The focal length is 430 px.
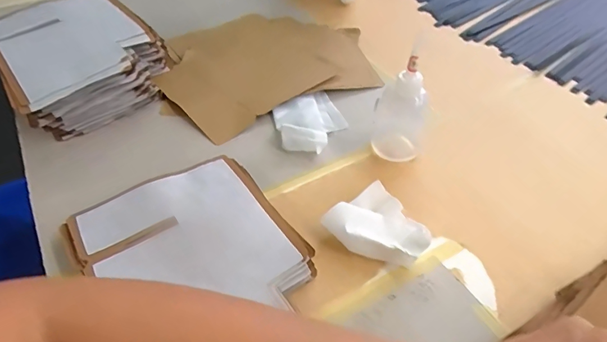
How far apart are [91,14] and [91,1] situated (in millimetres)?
19

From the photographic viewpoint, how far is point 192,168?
1.730ft

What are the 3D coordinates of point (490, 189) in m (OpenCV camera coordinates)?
(0.237, 0.023, 0.551)

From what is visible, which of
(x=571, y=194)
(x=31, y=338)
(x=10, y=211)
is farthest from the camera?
(x=10, y=211)

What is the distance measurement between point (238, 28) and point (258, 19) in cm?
6.8

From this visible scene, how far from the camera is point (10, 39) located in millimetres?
614

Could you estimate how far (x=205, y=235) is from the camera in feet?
1.51

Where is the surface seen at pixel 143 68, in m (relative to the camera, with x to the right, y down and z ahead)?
(-0.225, -0.144, 0.610)

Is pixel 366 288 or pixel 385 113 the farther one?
pixel 385 113

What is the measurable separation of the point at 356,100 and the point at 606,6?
22.34 inches

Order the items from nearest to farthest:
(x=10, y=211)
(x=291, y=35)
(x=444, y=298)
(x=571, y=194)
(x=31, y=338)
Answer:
(x=31, y=338), (x=444, y=298), (x=571, y=194), (x=291, y=35), (x=10, y=211)

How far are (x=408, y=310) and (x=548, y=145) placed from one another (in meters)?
0.34

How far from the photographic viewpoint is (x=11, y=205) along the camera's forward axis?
1213 millimetres

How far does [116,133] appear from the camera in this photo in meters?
0.62

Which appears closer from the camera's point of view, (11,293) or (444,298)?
(11,293)

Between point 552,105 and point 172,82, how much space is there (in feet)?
1.88

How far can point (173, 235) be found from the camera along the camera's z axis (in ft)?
1.50

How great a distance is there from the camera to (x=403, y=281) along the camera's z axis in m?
0.45

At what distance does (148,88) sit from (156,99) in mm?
22

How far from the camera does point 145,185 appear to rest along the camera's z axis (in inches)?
19.62

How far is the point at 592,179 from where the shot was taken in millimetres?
551

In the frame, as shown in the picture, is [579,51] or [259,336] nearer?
[259,336]

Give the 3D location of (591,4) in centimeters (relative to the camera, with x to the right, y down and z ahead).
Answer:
(56.2, -32.4, 84.6)
